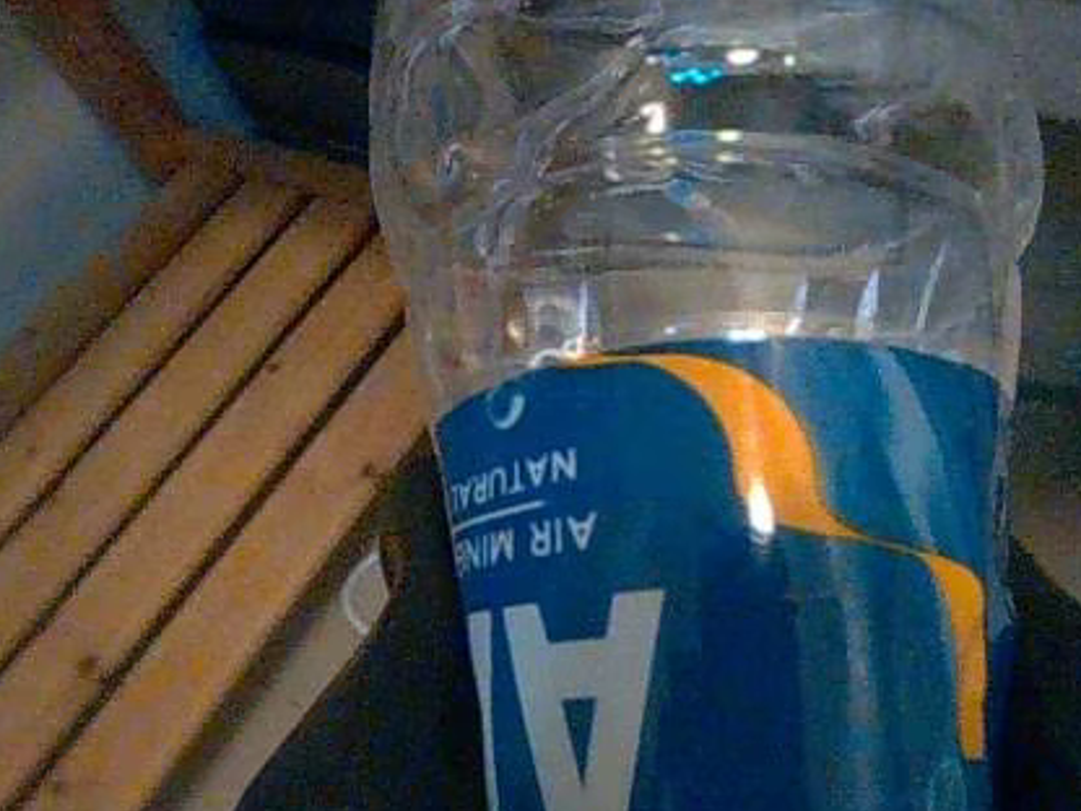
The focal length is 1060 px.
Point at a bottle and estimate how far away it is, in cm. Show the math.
Position in the image: (708, 141)
Edges: (440, 452), (1001, 452)
Span in pixels = 1001 - 440 = 561 px
Physical span ≈ 3.6 cm
Distance = focal length * physical span / span in pixels = 1060 * 3.6 / 561 = 6.8 cm
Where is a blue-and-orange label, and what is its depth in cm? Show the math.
Position in the image: (726, 544)
Edges: (484, 733), (988, 674)
Span in pixels = sqrt((988 - 484)^2 + (733 - 674)^2) = 507 px
Physical span ≈ 3.0 cm
Distance = focal length * physical span / span in pixels = 1060 * 3.0 / 507 = 6.3 cm
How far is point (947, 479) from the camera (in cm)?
6.3
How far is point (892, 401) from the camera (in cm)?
6.2
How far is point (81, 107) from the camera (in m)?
0.836
